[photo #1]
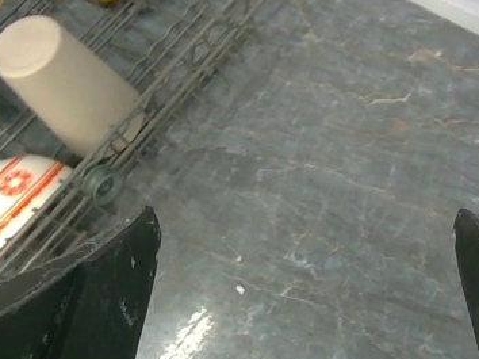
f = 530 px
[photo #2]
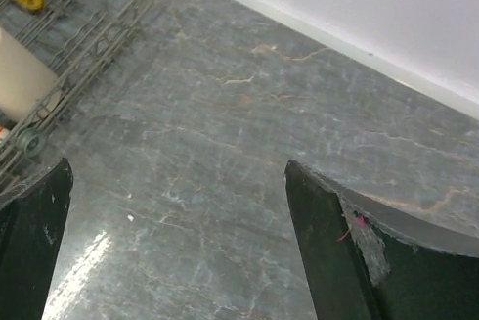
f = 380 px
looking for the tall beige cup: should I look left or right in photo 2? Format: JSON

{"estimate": "left"}

